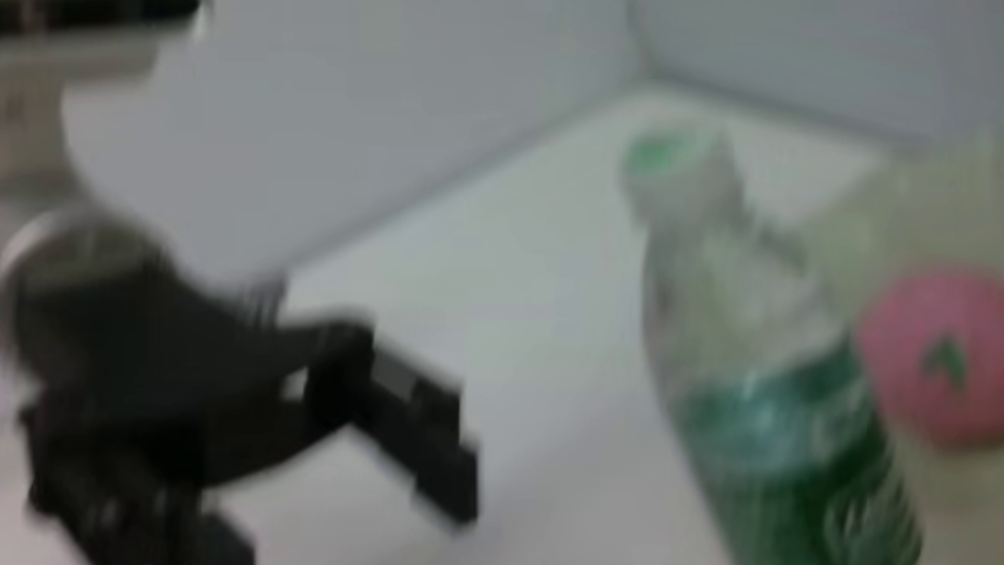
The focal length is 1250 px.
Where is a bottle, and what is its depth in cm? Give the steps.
Location: (749, 345)
Edges: (669, 416), (850, 348)
Size in the image = √((850 − 669)² + (416 − 348)²) = 193 px
True size ≈ 5.5 cm
Depth = focal length × true size / size in the image = 1250 × 5.5 / 193 = 35.6 cm
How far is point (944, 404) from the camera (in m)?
0.430
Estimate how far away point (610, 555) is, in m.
0.473
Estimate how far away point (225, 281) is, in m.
0.846
